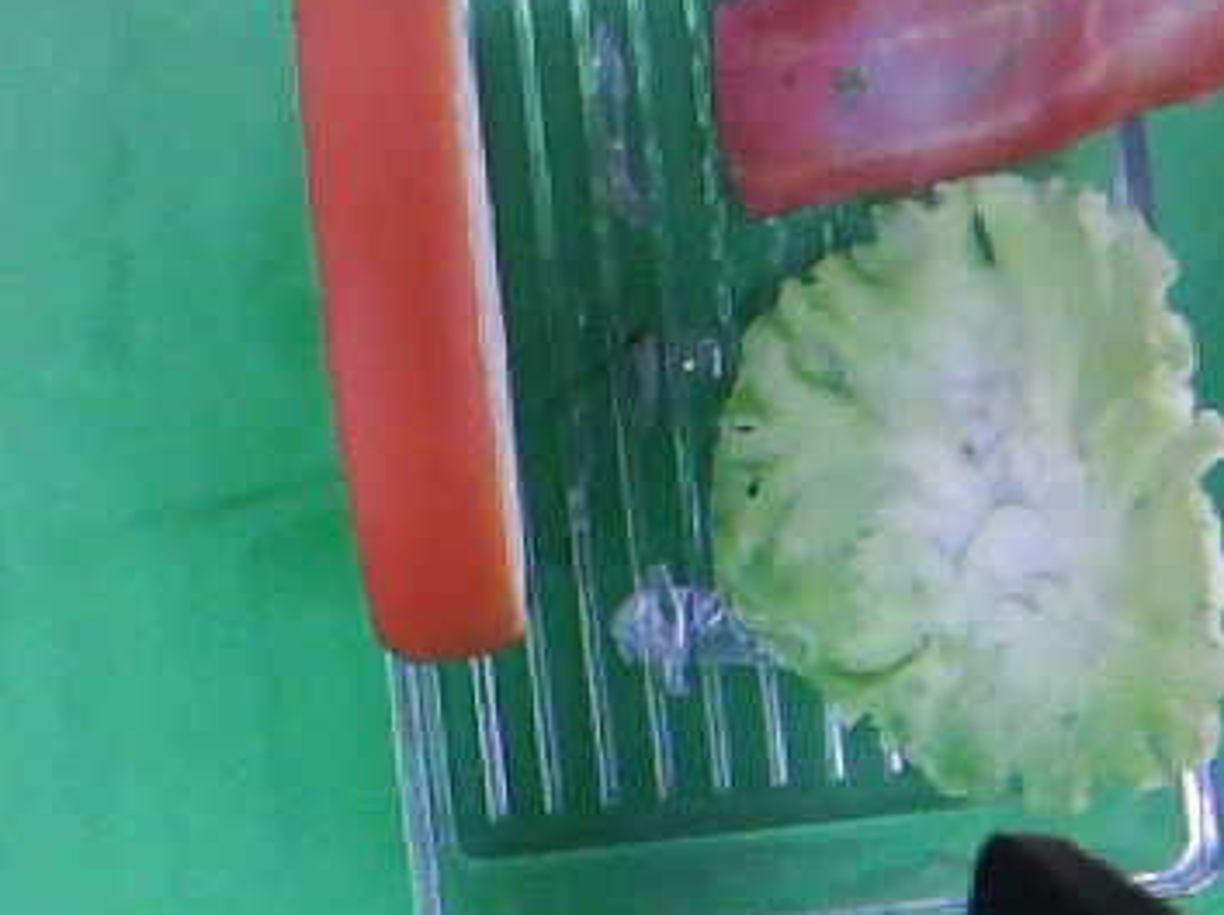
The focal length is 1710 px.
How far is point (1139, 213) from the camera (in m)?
0.282
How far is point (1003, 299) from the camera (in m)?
0.317
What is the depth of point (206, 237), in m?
0.327
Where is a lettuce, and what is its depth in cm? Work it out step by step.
Location: (962, 514)
Edge pixels: (948, 183), (997, 795)
Size in the image = sqrt((997 - 948)**2 + (795 - 183)**2) = 614 px
Real size ~ 11.5 cm
Depth = focal length * real size / size in the image = 1710 * 11.5 / 614 = 32.0 cm
